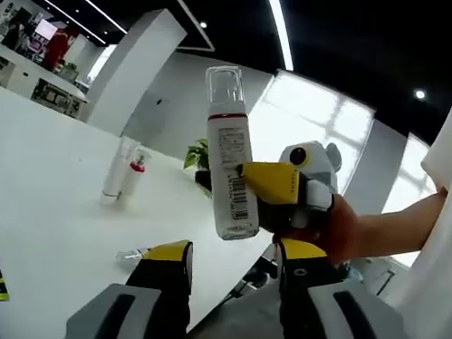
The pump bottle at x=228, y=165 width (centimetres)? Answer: Approx. 2.7cm
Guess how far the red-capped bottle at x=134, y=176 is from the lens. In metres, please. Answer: Approx. 0.438m
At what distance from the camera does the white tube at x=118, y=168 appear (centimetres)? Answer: Approx. 39.0cm
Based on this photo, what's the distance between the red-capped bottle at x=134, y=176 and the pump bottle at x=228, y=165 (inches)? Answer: Approx. 16.1in
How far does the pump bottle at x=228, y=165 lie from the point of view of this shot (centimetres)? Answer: Approx. 11.4cm
